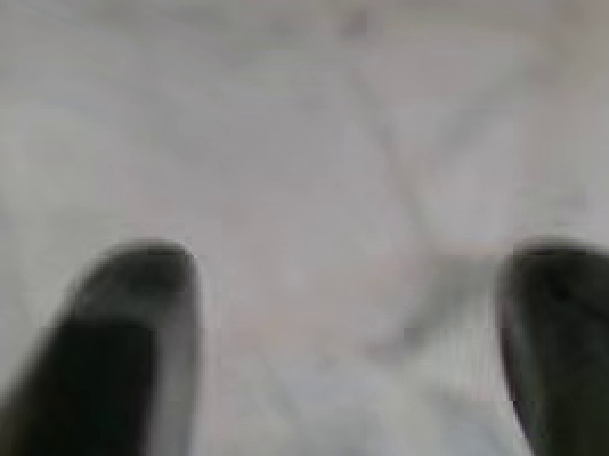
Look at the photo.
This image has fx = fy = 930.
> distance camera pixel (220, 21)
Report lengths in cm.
83.1 cm or so.
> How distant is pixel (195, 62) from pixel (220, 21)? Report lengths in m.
Just about 0.045 m.
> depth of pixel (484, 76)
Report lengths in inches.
32.5 in, roughly.
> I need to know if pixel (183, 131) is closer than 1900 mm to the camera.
Yes.
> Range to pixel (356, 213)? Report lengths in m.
It's 0.768 m away.
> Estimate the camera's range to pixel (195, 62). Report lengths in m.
0.821 m.
